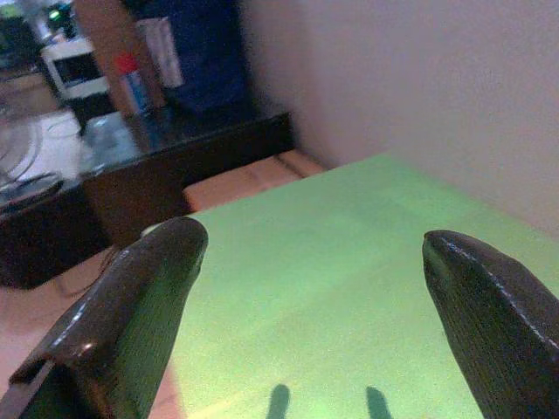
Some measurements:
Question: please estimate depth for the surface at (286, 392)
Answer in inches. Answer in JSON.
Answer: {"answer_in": 12.1}

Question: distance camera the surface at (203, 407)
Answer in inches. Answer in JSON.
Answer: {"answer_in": 12.1}

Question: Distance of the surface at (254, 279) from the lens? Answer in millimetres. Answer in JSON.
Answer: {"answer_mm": 427}

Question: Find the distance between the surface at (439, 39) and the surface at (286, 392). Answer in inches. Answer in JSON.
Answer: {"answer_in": 17.9}

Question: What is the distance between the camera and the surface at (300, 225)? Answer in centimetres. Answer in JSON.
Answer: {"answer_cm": 50.7}

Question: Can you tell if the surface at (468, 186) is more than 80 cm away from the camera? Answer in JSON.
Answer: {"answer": false}

